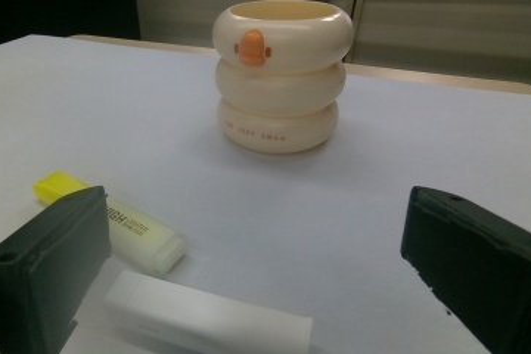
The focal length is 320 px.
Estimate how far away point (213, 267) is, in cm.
17.4
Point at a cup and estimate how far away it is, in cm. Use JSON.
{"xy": [280, 73], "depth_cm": 21.4}
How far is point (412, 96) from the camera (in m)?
0.335
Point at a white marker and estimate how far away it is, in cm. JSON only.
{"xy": [210, 322], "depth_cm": 13.8}
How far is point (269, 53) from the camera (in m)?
0.204
